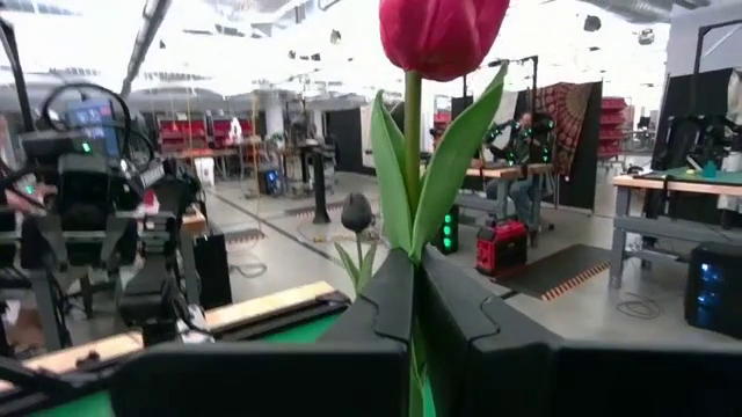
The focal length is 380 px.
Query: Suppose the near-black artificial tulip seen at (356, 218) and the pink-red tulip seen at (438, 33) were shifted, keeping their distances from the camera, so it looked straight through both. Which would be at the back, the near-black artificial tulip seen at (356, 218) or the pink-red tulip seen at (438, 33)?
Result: The near-black artificial tulip.
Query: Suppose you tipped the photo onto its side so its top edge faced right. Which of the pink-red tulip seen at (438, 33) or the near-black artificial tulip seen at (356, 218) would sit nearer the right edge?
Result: The pink-red tulip.
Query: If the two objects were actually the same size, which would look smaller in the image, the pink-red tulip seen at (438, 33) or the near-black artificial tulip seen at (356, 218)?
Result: The near-black artificial tulip.
